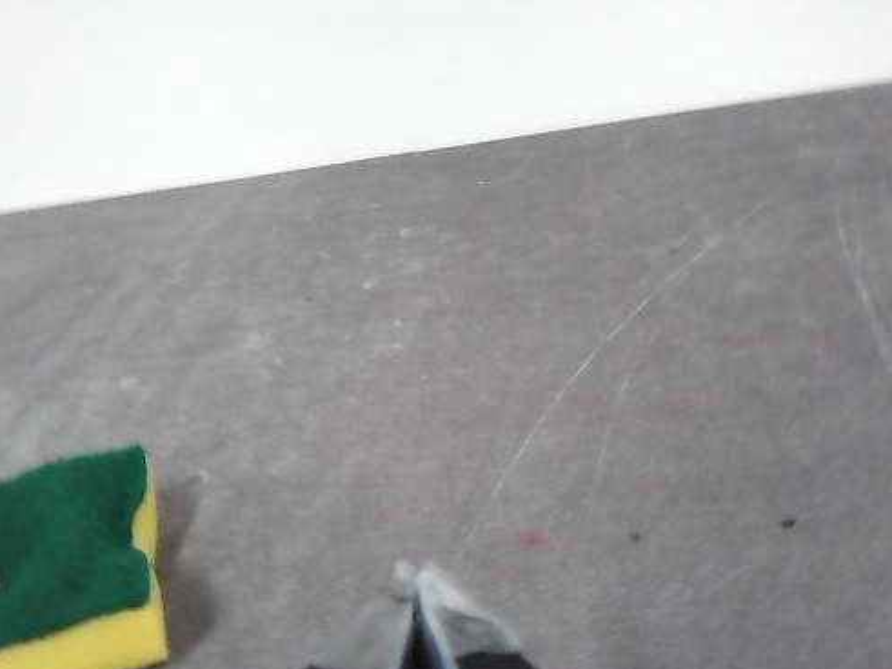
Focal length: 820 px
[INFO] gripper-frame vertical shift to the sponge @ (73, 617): 0.080 m down
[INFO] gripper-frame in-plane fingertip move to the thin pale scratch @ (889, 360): 0.207 m right / 0.029 m down
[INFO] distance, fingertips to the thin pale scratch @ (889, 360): 0.311 m
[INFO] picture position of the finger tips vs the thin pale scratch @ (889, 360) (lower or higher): lower
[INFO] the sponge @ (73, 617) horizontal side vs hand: left
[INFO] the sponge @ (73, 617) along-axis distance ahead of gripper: 0.111 m
